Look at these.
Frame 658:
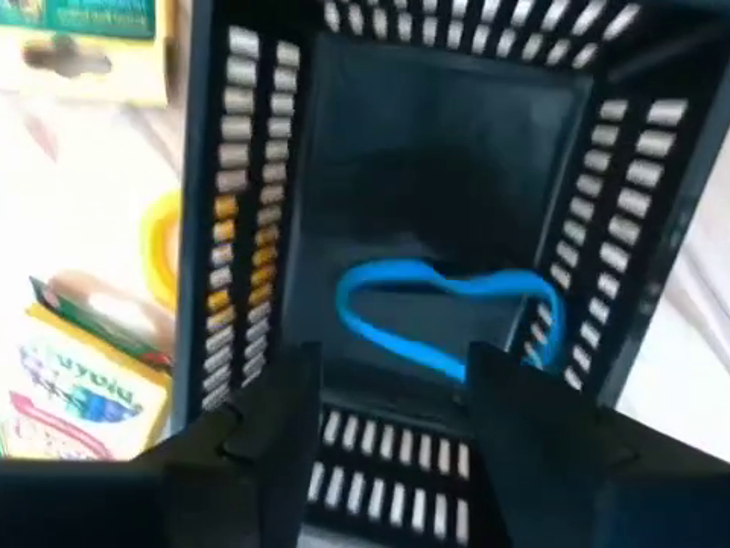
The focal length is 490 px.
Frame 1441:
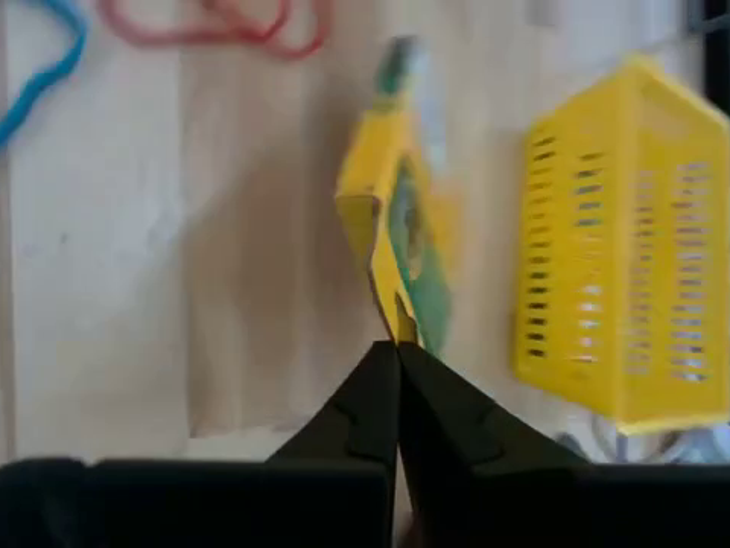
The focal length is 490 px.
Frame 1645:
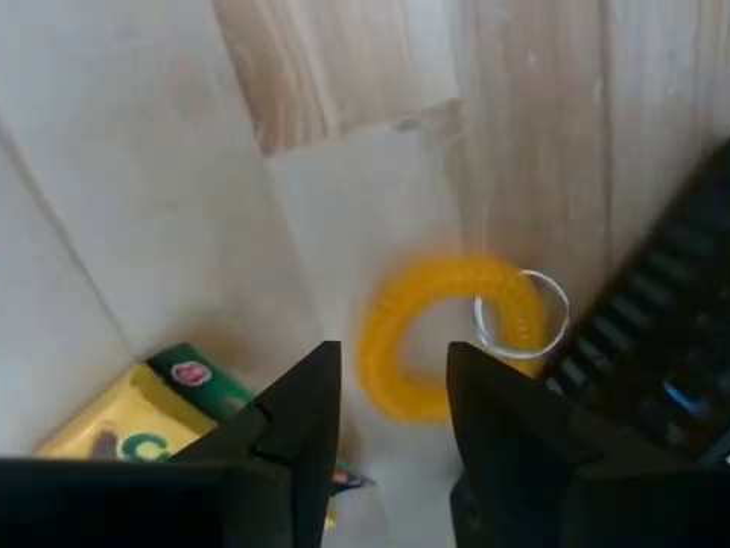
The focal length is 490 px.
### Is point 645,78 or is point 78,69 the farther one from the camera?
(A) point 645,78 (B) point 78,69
(A)

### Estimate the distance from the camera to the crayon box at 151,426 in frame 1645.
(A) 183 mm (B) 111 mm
(B)

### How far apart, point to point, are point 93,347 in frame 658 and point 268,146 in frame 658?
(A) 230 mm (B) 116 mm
(B)

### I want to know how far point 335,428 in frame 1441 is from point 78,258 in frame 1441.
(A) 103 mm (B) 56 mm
(A)

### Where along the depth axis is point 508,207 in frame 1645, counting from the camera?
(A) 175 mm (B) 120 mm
(B)

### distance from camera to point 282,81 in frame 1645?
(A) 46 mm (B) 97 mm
(B)

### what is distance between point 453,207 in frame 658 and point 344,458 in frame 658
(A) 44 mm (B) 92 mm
(B)

